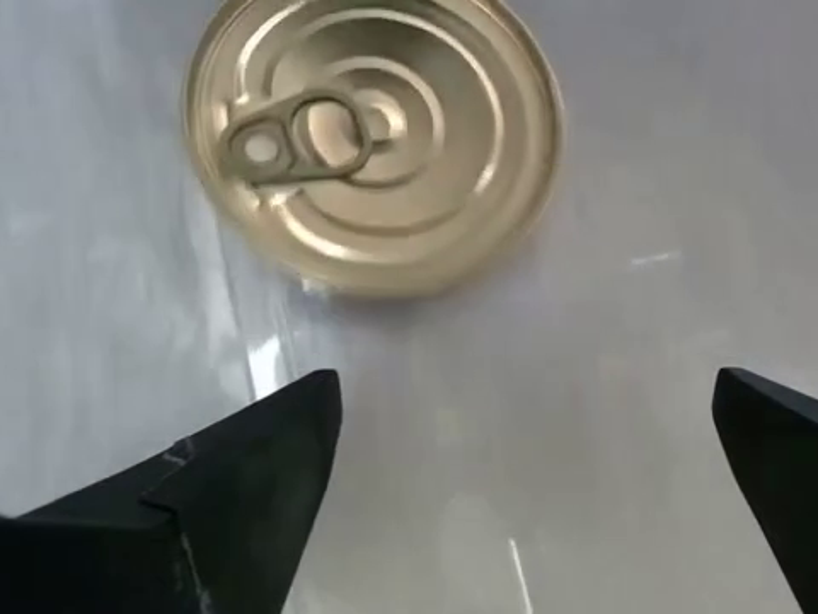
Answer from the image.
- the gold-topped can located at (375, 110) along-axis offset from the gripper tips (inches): 2.0
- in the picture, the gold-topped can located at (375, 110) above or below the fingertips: above
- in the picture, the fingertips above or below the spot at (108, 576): above
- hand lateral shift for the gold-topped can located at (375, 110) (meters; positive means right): -0.038
